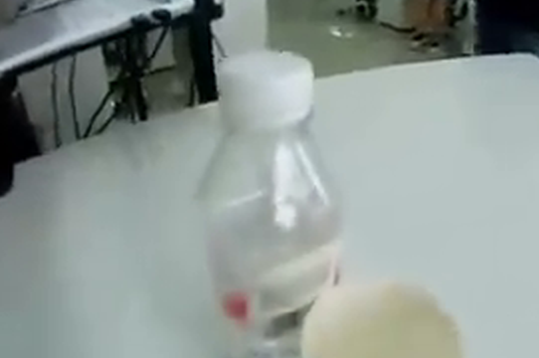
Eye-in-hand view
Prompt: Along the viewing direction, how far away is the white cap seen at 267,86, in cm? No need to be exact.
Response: 12 centimeters

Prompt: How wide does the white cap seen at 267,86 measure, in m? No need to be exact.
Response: 0.03 meters

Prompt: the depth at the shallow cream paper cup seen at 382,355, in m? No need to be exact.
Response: 0.16 meters

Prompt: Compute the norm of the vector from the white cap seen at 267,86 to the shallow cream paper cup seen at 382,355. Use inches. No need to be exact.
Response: 4 inches

